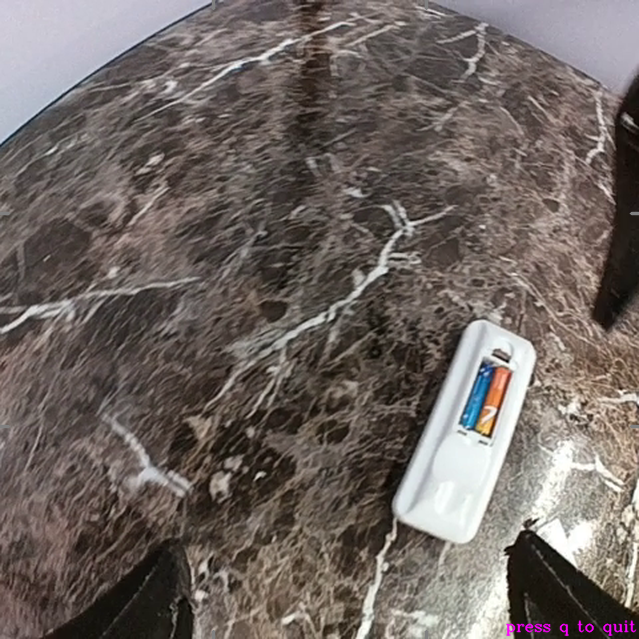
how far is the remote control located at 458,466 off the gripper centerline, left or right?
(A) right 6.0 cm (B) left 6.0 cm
(A)
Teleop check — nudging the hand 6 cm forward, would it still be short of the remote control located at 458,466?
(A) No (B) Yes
(B)
